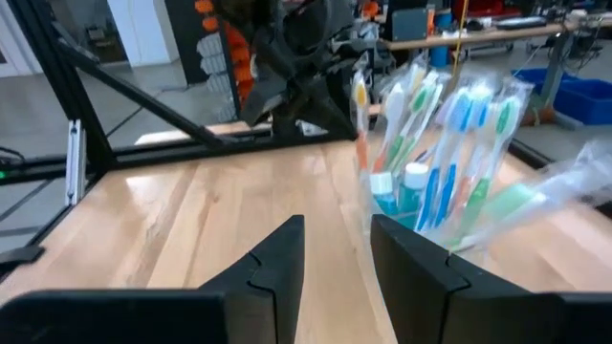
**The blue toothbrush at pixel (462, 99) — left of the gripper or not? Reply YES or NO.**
NO

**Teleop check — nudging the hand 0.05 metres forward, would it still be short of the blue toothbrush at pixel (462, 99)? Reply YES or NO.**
YES

